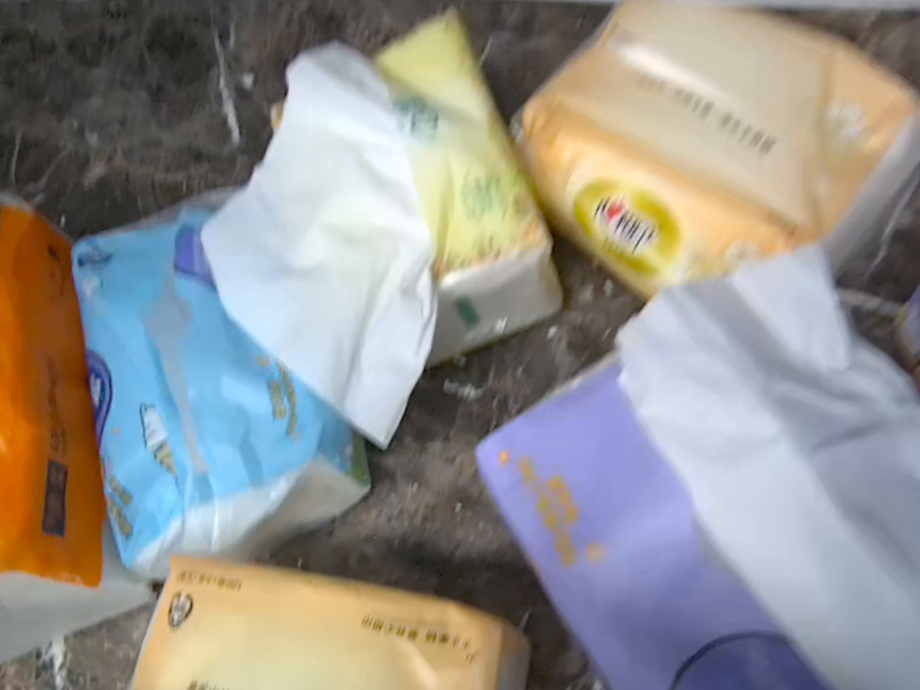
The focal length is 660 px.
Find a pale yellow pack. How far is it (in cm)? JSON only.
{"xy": [722, 139], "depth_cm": 22.6}
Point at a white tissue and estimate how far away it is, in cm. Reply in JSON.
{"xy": [840, 509], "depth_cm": 15.1}
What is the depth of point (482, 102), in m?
0.256
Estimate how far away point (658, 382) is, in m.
0.177
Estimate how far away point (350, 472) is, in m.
0.246
